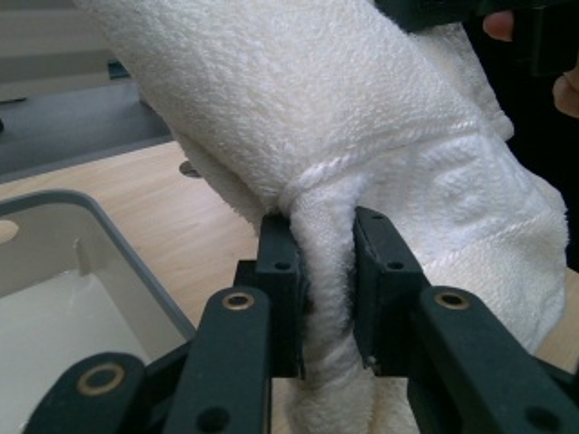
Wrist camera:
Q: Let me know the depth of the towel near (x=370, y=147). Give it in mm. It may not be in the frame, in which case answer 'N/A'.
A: 103 mm
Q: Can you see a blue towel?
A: nope
